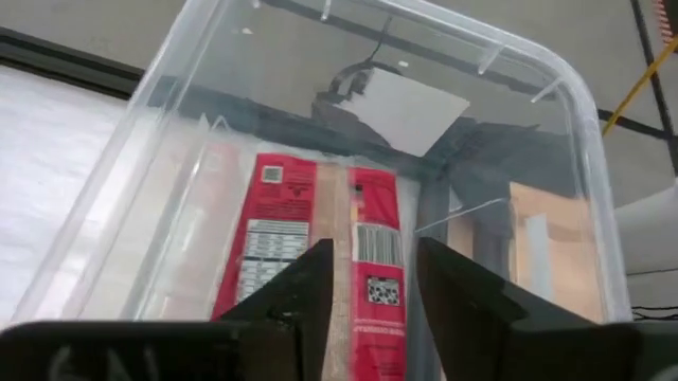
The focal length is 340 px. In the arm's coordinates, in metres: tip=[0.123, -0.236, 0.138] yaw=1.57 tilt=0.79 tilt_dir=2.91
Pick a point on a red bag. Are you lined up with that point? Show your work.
Red bag: pixel (282, 198)
Spot straight below the gripper: (310, 297)
Error right in the image ≈ -0.025 m
Error up in the image ≈ 0.058 m
Image right, in the arm's axes = (cos(yaw), sin(yaw)) = (cos(1.57), sin(1.57)) = (0.001, 1.000)
Image up, in the arm's axes = (-sin(yaw), cos(yaw)) = (-1.000, 0.001)
Move = error right × image right + error up × image up = -0.025 × (0.001, 1.000) + 0.058 × (-1.000, 0.001) = (-0.058, -0.025) m
New position = tip + move = (0.123, -0.236) + (-0.058, -0.025) = (0.065, -0.261) m
Length of the move = √((-0.058)² + (-0.025)²) = 0.063 m
Lined up (within 0.02 m)? 0.063 ≥ 0.02, so no
